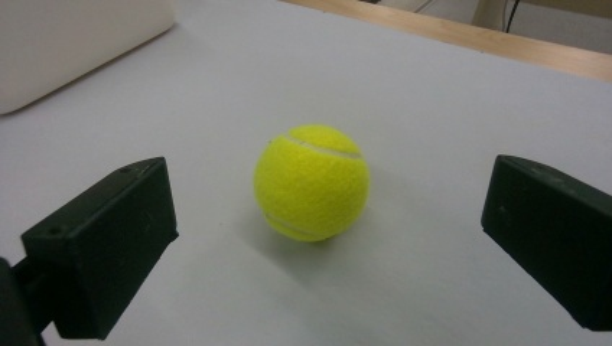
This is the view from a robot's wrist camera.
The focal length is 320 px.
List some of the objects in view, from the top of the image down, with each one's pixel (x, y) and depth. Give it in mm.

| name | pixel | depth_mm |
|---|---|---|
| white plastic container | [45, 45] | 292 |
| yellow tennis ball | [312, 182] | 155 |

